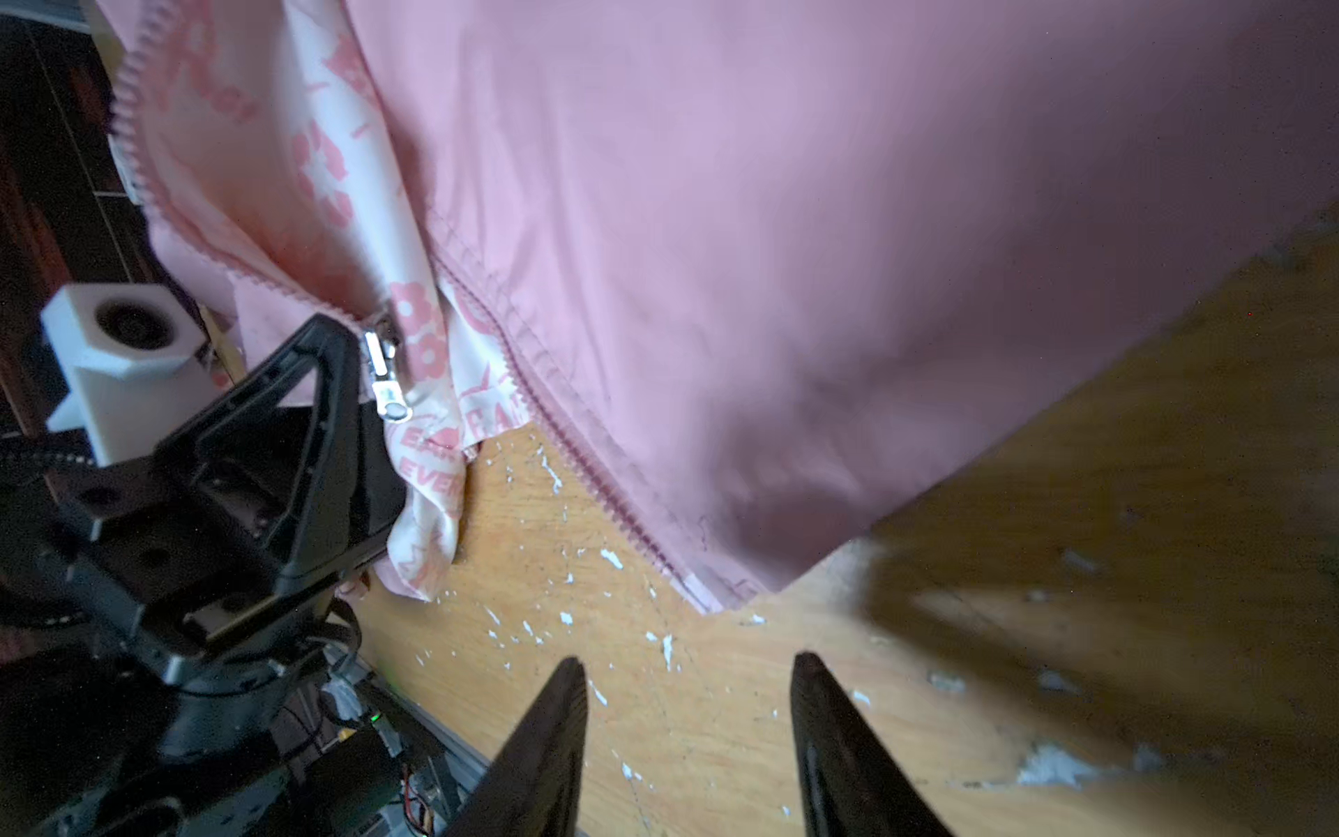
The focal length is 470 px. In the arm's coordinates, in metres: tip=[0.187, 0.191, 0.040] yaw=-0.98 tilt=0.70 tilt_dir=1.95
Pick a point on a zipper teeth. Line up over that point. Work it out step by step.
Zipper teeth: pixel (593, 478)
Where the gripper would land: (753, 599)
Offset right in the image ≈ -0.045 m
Offset up in the image ≈ 0.021 m
Image right, in the arm's axes = (cos(yaw), sin(yaw)) = (cos(-0.98), sin(-0.98)) = (0.557, -0.830)
Image up, in the arm's axes = (-sin(yaw), cos(yaw)) = (0.830, 0.557)
Move = offset right * image right + offset up * image up = -0.045 * (0.557, -0.830) + 0.021 * (0.830, 0.557) = (-0.008, 0.049) m
Target = tip + move = (0.187, 0.191) + (-0.008, 0.049) = (0.179, 0.240) m
Distance to move = sqrt((-0.008)^2 + 0.049^2) = 0.050 m
Lined up before the move (within 0.02 m)? 0.050 >= 0.02, so no
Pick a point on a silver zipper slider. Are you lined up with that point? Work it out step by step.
Silver zipper slider: pixel (379, 338)
Where the gripper would land: (753, 599)
Offset right in the image ≈ -0.117 m
Offset up in the image ≈ 0.052 m
Image right, in the arm's axes = (cos(yaw), sin(yaw)) = (cos(-0.98), sin(-0.98)) = (0.557, -0.830)
Image up, in the arm's axes = (-sin(yaw), cos(yaw)) = (0.830, 0.557)
Move = offset right * image right + offset up * image up = -0.117 * (0.557, -0.830) + 0.052 * (0.830, 0.557) = (-0.022, 0.126) m
Target = tip + move = (0.187, 0.191) + (-0.022, 0.126) = (0.165, 0.317) m
Distance to move = sqrt((-0.022)^2 + 0.126^2) = 0.128 m
Lined up (within 0.02 m)? 0.128 >= 0.02, so no
